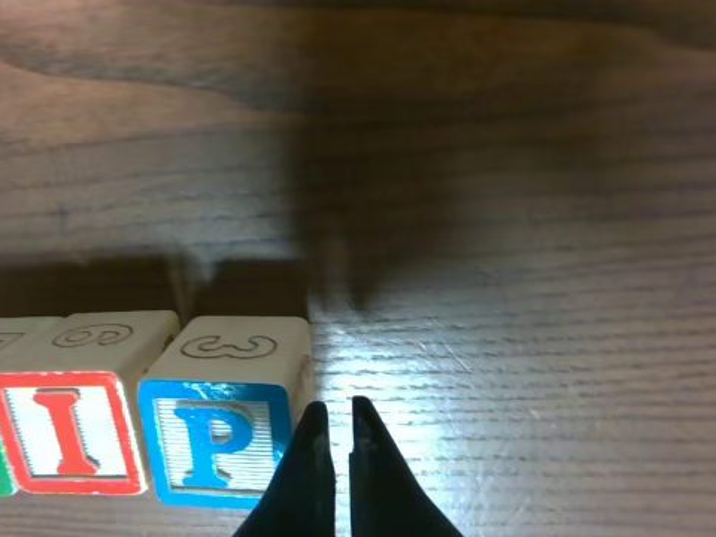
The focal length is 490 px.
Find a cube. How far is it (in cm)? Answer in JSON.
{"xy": [227, 388], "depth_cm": 9.0}
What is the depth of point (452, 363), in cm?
11.7
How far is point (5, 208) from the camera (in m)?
0.118
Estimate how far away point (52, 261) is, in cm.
12.1
